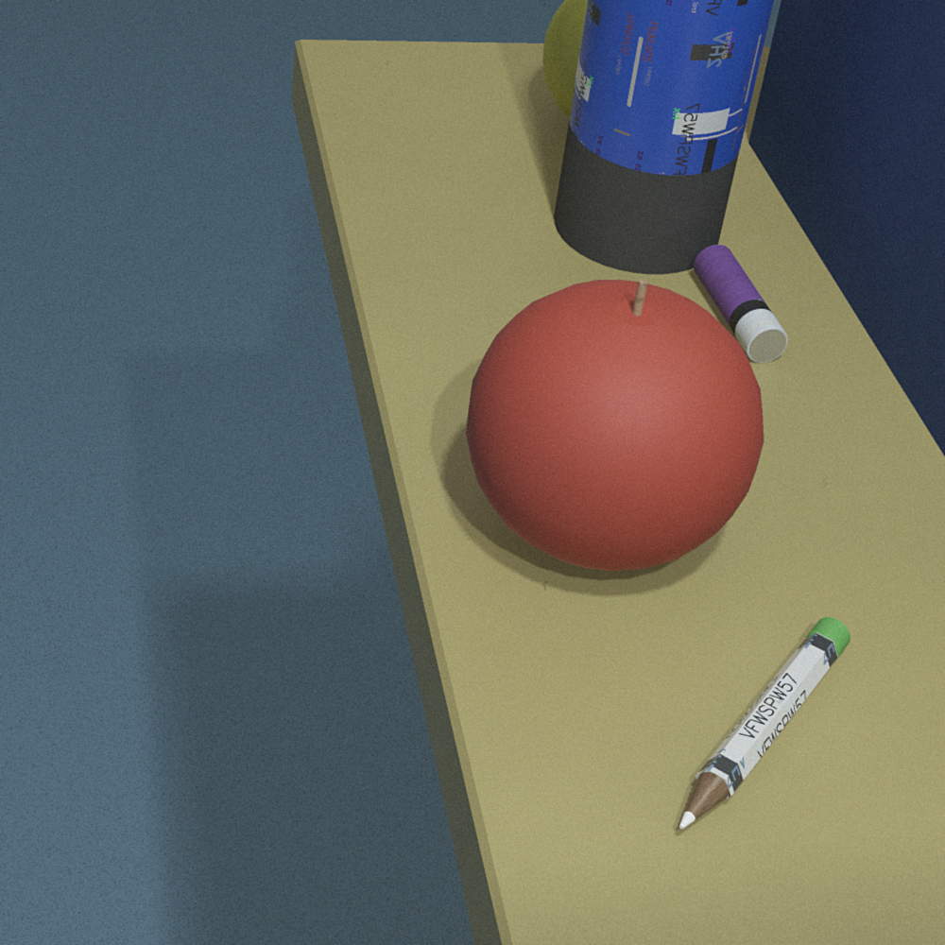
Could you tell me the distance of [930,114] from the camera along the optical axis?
0.596 metres

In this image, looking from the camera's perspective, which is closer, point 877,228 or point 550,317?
point 550,317

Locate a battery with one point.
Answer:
(740,303)

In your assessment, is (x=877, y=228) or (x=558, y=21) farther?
(x=558, y=21)

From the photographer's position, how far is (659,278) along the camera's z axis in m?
0.660

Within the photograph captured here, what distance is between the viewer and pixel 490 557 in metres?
0.539

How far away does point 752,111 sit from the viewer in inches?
29.99

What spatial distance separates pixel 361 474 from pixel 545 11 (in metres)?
1.105

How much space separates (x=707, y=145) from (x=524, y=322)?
0.151 meters

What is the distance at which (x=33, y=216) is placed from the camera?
2.203 meters

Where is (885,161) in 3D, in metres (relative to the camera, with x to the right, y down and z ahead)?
(0.136, -0.103, 0.627)

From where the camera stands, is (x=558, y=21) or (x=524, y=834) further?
(x=558, y=21)

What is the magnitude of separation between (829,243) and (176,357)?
142.3 cm

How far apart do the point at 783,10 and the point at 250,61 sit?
75.94 inches

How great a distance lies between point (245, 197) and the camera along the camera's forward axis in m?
2.286

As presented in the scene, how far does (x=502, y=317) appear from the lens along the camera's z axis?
2.071ft

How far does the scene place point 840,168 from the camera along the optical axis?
0.661 metres

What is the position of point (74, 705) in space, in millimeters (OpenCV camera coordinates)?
(-342, 200, 1631)
